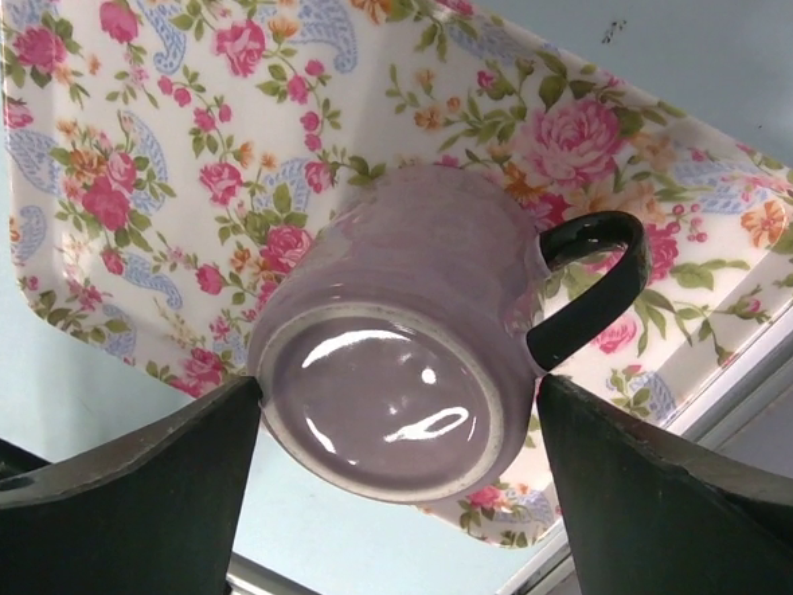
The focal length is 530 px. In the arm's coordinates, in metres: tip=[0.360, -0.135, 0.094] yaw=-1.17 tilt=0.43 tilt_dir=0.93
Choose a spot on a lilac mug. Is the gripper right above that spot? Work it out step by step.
Lilac mug: at (397, 363)
Where the gripper would land: (398, 384)
Offset right in the picture ≈ 0.003 m
Offset up in the picture ≈ 0.014 m
Picture right, in the arm's axes = (cos(yaw), sin(yaw)) = (cos(-1.17), sin(-1.17)) = (0.390, -0.921)
Picture up, in the arm's axes = (-sin(yaw), cos(yaw)) = (0.921, 0.390)
Move = offset right × picture right + offset up × picture up = 0.003 × (0.390, -0.921) + 0.014 × (0.921, 0.390) = (0.014, 0.003) m
Target = tip + move = (0.360, -0.135) + (0.014, 0.003) = (0.374, -0.132) m
Length of the move = √(0.014² + 0.003²) = 0.014 m
Lined up (within 0.02 m)? 0.014 < 0.02, so yes
